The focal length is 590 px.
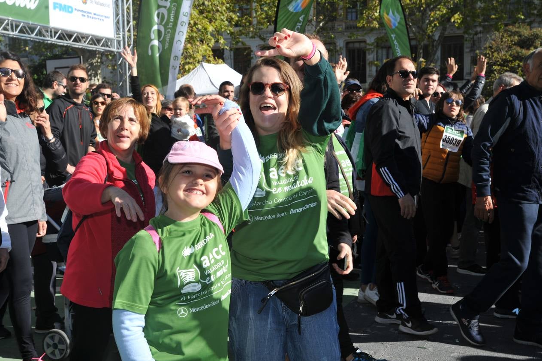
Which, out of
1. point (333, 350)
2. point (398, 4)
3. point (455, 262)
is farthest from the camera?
point (398, 4)

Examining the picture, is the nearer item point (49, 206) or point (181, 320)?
point (181, 320)

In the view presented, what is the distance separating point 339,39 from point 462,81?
976cm

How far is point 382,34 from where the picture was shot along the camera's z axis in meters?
41.4

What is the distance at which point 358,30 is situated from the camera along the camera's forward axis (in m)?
44.8

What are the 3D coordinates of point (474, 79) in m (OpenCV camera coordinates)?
(2.82, -1.40, 8.10)

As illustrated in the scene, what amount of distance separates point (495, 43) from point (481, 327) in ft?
83.3

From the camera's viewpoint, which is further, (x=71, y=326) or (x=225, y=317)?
(x=71, y=326)

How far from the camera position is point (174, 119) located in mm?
6229

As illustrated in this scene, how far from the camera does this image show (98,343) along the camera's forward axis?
124 inches

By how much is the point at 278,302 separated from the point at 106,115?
1.55 m

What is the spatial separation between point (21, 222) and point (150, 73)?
5.09 metres

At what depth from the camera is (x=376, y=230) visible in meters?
5.46

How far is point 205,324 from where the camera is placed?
7.22ft

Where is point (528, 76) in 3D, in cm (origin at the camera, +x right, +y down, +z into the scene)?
(191, -77, 435)

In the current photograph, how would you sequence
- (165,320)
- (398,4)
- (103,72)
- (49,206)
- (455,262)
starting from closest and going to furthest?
(165,320) < (49,206) < (455,262) < (398,4) < (103,72)

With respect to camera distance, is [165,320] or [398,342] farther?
[398,342]

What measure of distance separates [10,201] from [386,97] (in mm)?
2877

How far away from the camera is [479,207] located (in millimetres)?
4438

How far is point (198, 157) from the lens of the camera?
2.20 m

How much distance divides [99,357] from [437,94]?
6171 millimetres

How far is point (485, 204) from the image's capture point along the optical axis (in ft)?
14.4

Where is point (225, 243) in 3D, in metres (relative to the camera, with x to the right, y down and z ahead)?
(-0.18, 0.25, 2.33)
